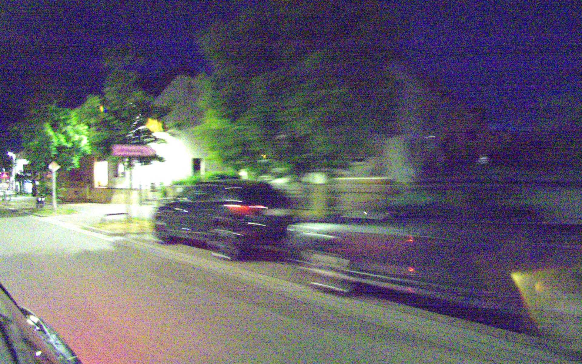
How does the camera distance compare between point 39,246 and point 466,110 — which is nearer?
point 39,246

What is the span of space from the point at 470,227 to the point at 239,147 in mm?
7968

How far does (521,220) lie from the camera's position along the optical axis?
2.68m

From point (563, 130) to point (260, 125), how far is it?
7415 millimetres

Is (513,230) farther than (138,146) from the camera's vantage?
No

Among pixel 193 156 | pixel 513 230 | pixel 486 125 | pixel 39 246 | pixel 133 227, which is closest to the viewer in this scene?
pixel 513 230

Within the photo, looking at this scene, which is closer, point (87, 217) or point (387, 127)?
point (387, 127)

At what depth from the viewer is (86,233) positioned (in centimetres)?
970

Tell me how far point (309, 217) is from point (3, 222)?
15.3 meters

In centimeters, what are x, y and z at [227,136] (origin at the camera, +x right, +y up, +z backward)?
(-204, 149, -1050)

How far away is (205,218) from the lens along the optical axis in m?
6.14

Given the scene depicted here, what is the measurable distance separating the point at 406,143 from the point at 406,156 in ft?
2.11

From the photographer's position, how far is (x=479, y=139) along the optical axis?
34833mm

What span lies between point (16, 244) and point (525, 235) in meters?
10.8

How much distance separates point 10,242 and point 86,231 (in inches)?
79.4

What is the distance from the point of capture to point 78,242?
26.7 ft

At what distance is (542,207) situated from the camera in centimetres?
260

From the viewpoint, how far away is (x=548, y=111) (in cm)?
685

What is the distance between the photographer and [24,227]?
11.3 metres

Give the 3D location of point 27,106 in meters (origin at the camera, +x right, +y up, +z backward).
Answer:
(-14.53, 4.04, -16.93)

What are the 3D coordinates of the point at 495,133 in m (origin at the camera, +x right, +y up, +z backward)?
(23.34, 5.11, -33.80)

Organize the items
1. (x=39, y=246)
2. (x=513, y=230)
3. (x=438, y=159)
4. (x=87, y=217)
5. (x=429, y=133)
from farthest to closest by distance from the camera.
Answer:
(x=438, y=159), (x=429, y=133), (x=87, y=217), (x=39, y=246), (x=513, y=230)

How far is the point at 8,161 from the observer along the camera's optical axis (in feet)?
110
